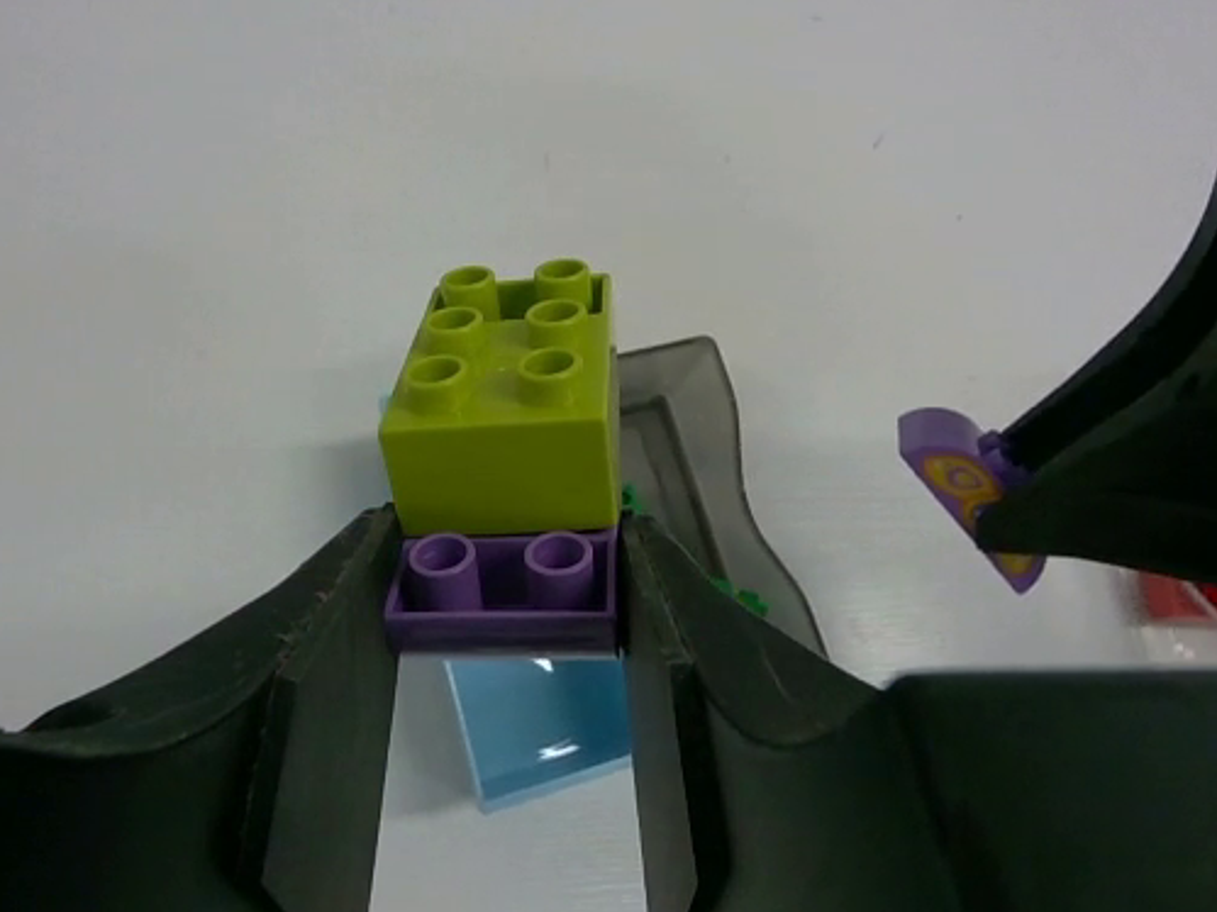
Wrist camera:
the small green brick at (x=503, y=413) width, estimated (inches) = 1.3
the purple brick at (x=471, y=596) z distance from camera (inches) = 5.2
